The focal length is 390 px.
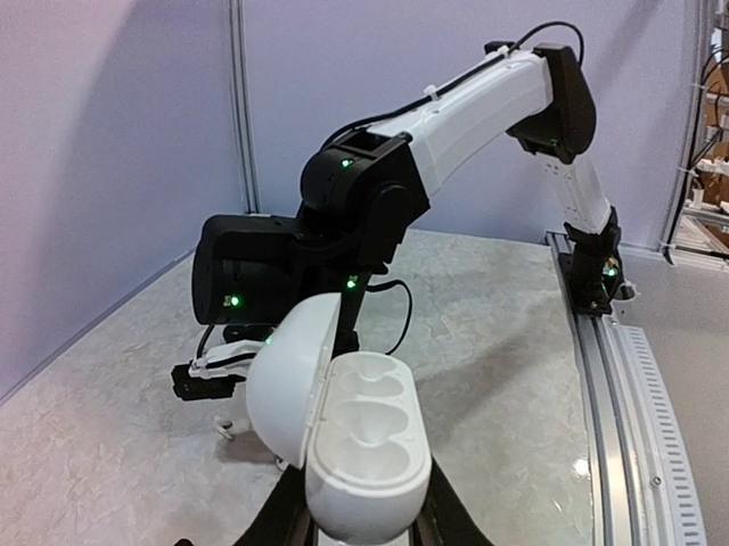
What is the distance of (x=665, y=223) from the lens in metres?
0.67

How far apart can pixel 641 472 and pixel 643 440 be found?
0.04 metres

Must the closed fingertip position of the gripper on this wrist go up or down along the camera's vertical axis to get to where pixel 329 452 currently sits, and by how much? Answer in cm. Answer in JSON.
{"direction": "up", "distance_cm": 1.8}

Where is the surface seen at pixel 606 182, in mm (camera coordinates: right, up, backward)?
(518, 180, -693)

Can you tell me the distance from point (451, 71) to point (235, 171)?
0.56m

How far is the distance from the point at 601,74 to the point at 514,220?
37.2 cm

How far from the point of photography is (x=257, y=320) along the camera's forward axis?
23.9 centimetres

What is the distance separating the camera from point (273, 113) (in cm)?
86.6

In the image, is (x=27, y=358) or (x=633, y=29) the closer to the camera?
(x=27, y=358)

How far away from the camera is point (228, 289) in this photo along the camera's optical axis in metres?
0.22

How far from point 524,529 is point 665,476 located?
0.562ft

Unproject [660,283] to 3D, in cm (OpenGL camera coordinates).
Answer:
(57.3, -3.1, -59.1)

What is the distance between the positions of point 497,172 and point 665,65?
0.45 m

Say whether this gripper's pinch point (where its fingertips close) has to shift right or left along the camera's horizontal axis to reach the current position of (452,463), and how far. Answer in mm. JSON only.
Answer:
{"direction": "right", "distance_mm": 87}

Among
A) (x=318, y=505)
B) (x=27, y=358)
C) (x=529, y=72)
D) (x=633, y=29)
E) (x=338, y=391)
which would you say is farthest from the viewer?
(x=633, y=29)

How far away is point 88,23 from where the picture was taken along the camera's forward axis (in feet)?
1.41

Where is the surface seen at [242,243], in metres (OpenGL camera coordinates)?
(-0.071, 0.014, -0.223)

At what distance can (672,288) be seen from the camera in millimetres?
575

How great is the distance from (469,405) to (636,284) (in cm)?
45.3

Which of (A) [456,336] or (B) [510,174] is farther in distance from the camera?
(B) [510,174]

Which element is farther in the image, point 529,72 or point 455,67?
point 455,67

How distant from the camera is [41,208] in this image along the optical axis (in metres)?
0.44

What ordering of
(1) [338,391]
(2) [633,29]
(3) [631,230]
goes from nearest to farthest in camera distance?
1. (1) [338,391]
2. (2) [633,29]
3. (3) [631,230]

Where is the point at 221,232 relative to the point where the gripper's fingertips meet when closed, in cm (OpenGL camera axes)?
(-8.2, 7.3, -12.4)

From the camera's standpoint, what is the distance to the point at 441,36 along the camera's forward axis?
0.67 meters

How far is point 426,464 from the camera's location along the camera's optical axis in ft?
0.22

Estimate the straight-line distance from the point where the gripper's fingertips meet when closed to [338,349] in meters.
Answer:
0.19
